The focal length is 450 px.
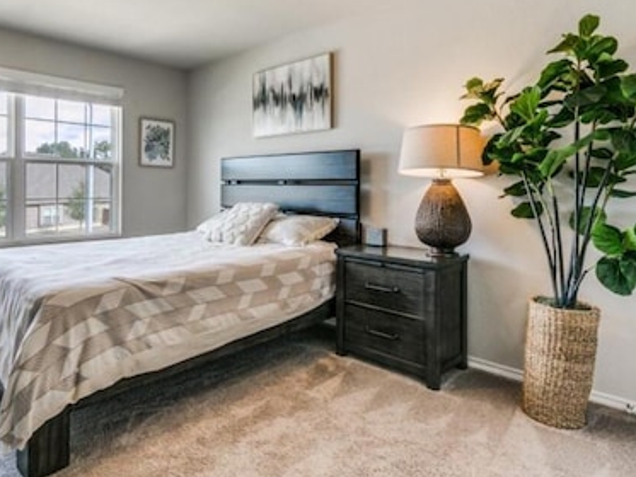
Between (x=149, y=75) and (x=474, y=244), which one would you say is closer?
(x=474, y=244)

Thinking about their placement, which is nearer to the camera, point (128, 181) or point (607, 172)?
point (607, 172)

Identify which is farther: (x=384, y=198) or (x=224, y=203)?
(x=224, y=203)

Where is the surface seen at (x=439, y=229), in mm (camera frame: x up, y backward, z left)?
(76, -2694, -685)

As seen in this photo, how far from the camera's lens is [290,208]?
3738 millimetres

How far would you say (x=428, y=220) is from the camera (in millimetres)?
2723

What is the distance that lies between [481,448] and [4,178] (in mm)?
3890

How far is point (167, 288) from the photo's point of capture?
213 centimetres

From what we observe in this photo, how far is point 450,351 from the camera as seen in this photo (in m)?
2.82

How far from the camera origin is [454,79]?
9.41 ft

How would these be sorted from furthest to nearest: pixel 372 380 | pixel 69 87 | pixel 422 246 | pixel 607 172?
1. pixel 69 87
2. pixel 422 246
3. pixel 372 380
4. pixel 607 172

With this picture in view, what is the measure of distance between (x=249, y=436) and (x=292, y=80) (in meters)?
2.74

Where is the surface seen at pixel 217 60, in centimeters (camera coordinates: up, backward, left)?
(185, -438, 104)

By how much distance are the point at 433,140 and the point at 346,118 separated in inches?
42.5

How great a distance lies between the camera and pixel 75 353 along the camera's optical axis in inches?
70.2

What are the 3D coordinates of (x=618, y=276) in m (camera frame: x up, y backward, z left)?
(-0.14, -2.03, -1.23)

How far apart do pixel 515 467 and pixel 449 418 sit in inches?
15.6

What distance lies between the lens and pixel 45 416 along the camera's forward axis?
5.54 feet

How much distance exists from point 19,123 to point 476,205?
3674 millimetres

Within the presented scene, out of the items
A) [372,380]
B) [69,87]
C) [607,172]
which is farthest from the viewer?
[69,87]

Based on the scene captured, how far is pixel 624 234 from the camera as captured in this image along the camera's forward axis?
199 cm

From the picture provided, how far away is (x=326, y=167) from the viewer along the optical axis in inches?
137

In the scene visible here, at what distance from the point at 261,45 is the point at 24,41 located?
2.04 m
